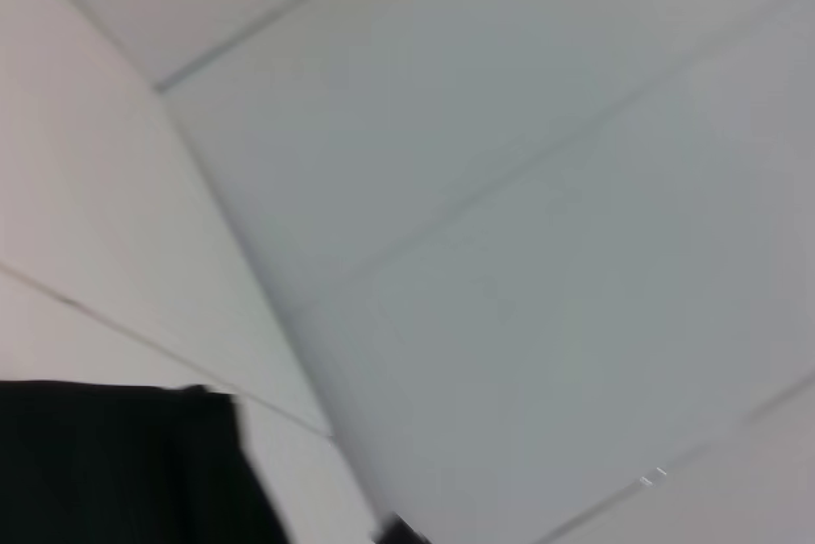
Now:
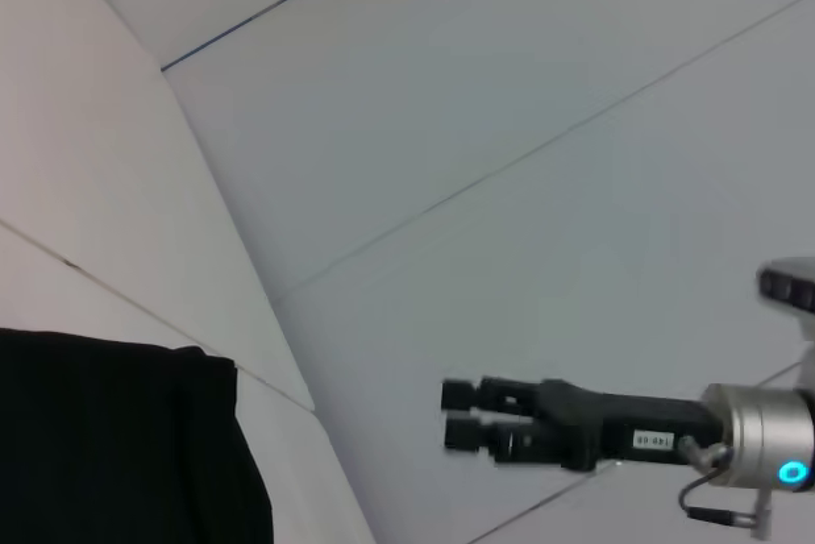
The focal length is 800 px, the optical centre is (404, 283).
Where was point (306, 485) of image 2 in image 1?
[322, 514]
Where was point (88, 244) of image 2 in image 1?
[85, 278]
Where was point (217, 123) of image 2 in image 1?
[217, 142]
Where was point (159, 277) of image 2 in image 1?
[162, 306]
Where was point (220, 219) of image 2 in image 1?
[223, 240]
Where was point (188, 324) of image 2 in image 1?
[194, 354]
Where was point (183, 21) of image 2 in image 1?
[178, 40]
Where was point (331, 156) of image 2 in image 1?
[333, 170]
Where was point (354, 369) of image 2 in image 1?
[367, 388]
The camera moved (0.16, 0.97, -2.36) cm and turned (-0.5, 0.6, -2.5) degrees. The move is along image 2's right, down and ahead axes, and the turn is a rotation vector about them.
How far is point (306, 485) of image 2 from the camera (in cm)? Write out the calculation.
Same point in image 1: (322, 514)
Lens distortion: small
Without the rotation = (322, 514) rotated by (0.5, -0.6, 2.5) degrees = (304, 503)
Parallax in y = 503 − 485 = 18 px
Pixels from centre = 503 − 283 = 220 px
Depth = (focal length × move down − pixels from centre × move ahead) ÷ parallax = (800 × 0.97 − 220 × (-2.36)) ÷ 18 = (776 − (-519.2)) ÷ 18 = 1295.2 ÷ 18 = 72.0 cm
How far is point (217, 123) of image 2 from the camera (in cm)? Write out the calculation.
Same point in image 1: (217, 142)
Lens distortion: small
Without the rotation = (217, 142) rotated by (0.5, -0.6, 2.5) degrees = (214, 126)
Parallax in x = 214 − 217 = -3 px, too small to triangulate
Estimated depth ≈ 106.3 cm
